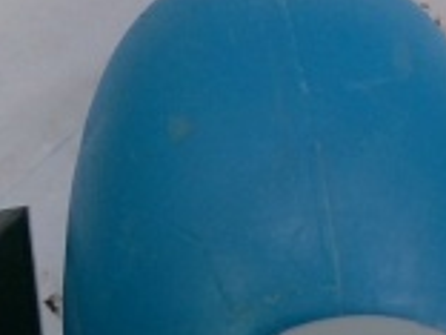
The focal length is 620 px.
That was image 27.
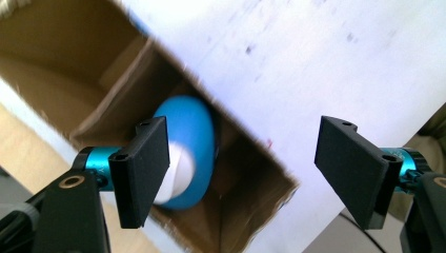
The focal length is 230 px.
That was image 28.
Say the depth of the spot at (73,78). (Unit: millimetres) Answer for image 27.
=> 217
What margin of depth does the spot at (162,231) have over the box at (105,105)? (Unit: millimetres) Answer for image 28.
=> 169
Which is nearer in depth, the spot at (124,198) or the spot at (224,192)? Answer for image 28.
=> spot at (124,198)
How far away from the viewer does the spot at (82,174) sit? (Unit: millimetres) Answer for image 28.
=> 68
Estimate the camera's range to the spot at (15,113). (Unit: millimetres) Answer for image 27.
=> 217
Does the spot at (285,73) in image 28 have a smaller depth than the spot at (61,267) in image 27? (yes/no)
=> No
